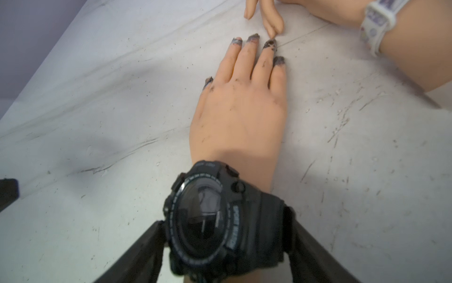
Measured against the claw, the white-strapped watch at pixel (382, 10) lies right.
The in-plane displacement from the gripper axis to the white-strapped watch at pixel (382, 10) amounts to 9.2cm right and 10.9cm up.
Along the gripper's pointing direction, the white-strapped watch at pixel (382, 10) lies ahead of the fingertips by 5.2cm.
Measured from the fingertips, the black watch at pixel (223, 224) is 2.7cm away.
